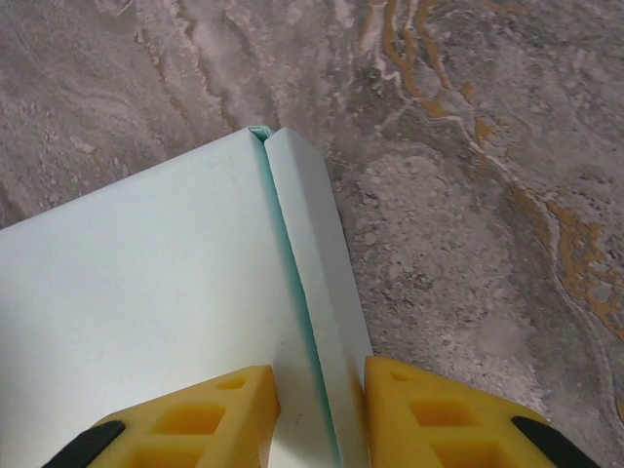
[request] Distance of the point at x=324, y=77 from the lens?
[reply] 12.8 cm
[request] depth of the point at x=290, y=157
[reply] 8.6 cm
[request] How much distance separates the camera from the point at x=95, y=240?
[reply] 10.0 cm
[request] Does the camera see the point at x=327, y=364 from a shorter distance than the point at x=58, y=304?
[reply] Yes
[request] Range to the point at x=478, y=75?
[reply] 11.1 cm
